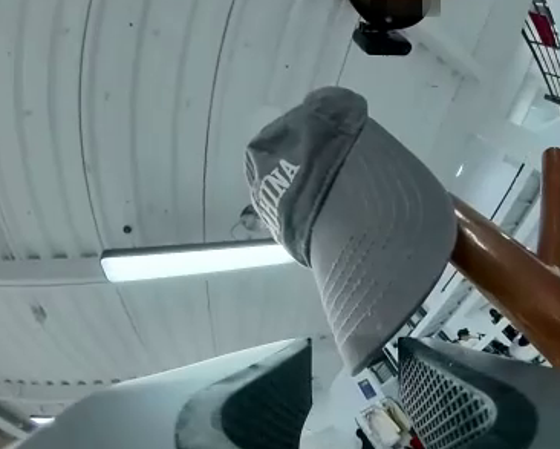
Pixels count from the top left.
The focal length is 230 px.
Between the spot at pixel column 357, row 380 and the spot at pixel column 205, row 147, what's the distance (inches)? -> 212.0 in
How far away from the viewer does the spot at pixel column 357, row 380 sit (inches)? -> 173.3 in
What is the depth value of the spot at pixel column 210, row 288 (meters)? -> 2.066 m
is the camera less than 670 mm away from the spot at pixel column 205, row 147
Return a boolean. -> False
